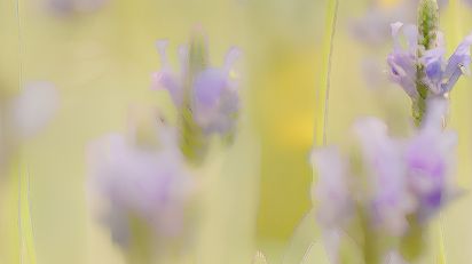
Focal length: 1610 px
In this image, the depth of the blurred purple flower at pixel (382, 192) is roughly 37 centimetres.
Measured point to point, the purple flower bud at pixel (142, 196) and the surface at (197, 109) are 9 centimetres apart.
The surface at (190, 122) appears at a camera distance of 47 centimetres.
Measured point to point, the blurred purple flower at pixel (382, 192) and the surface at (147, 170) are 6 centimetres apart.
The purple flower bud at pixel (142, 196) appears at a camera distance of 38 centimetres.
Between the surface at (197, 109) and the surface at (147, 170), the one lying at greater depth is the surface at (197, 109).
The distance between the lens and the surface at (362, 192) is 37 centimetres.
